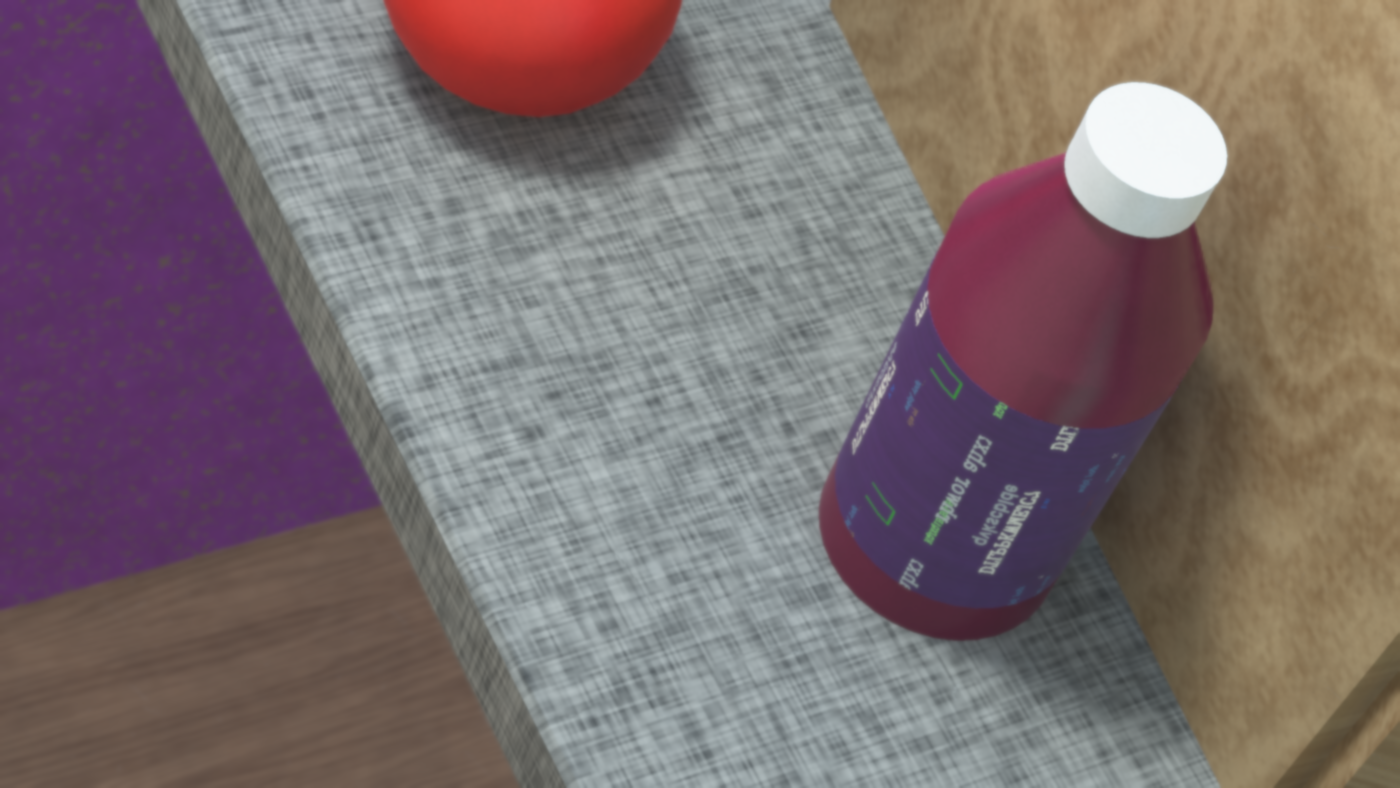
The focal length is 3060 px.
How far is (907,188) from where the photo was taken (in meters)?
0.80

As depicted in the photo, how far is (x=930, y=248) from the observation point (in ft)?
2.59

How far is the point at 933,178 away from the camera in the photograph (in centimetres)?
79.3

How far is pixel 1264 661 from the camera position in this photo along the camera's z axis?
0.69 meters

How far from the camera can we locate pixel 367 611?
1.78 metres

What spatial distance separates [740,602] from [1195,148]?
6.35 inches

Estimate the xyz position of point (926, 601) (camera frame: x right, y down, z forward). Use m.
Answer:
(0.052, 0.048, 0.707)

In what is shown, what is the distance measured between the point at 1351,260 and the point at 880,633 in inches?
5.89

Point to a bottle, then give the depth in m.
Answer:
(1028, 372), 0.638 m

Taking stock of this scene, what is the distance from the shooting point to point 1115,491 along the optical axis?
735 millimetres

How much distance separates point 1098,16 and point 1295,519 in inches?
5.00

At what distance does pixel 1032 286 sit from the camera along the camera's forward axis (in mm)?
633

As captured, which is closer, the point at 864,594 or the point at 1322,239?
the point at 1322,239

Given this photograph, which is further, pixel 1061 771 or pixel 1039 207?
pixel 1061 771

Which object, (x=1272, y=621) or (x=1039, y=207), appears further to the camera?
(x=1272, y=621)

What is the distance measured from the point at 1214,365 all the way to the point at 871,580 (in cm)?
9.4

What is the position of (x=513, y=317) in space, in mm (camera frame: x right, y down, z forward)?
(-45, -19, 743)

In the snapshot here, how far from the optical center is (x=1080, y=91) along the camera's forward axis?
719mm
